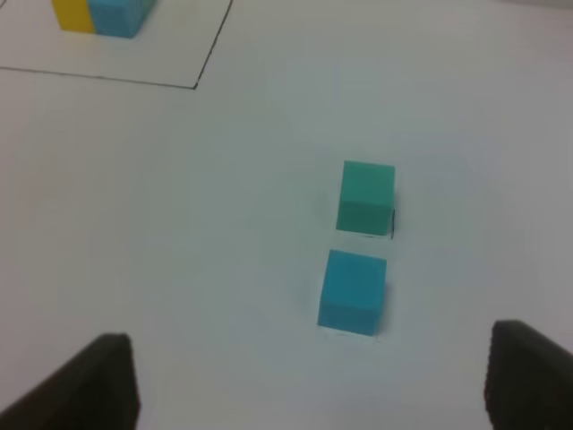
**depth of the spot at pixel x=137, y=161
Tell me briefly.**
About 473 millimetres.

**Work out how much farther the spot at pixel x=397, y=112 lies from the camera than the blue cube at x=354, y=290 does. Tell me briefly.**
About 165 millimetres.

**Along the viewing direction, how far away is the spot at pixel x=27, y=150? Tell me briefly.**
It's 477 millimetres away.

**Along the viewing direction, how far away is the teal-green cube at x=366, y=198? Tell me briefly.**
It's roughly 409 millimetres from the lens.

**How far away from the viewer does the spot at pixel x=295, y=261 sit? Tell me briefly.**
Its depth is about 414 millimetres.

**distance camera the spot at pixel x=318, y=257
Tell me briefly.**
Close to 417 millimetres.

